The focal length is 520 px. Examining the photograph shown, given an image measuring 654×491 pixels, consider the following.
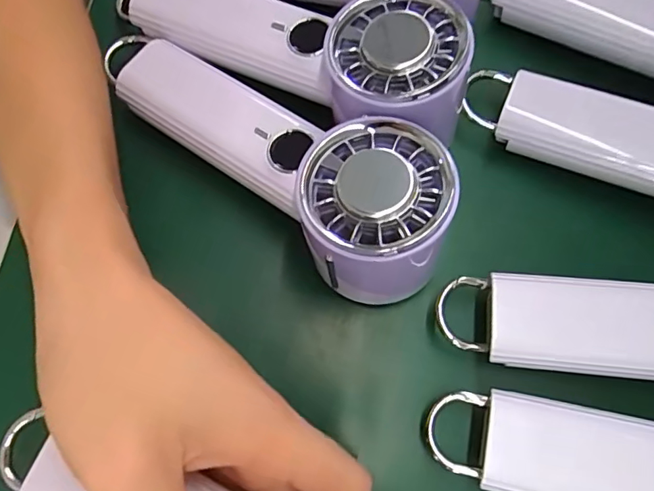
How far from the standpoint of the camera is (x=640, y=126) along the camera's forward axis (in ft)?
0.833

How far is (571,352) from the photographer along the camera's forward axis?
0.721 ft

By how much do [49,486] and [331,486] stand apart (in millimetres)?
103

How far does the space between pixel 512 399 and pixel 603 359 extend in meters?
0.042

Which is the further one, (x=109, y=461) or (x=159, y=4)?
(x=159, y=4)

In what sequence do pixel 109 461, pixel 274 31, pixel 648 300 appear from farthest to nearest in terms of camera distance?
pixel 274 31, pixel 648 300, pixel 109 461

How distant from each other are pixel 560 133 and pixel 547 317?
88 millimetres

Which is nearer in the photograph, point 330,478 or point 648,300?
point 330,478

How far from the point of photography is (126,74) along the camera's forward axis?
256 mm

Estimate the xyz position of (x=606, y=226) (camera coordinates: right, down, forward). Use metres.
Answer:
(0.146, -0.010, 0.271)

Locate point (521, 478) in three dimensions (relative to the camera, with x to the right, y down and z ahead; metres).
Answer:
(0.078, 0.094, 0.210)

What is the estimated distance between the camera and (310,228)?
199mm

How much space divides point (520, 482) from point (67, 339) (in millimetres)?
179

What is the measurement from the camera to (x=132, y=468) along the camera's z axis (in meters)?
0.148

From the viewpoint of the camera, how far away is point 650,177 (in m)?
0.246

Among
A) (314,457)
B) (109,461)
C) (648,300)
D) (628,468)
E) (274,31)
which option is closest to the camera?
(109,461)

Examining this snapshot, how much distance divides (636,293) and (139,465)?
207mm

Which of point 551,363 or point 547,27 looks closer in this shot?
point 551,363

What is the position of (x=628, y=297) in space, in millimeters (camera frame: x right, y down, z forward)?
(130, 23, 225)

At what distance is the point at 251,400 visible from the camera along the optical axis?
0.170 metres

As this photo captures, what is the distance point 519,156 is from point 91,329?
21.8cm

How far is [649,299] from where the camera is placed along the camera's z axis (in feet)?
0.733

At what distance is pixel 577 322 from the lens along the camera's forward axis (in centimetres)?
22.2
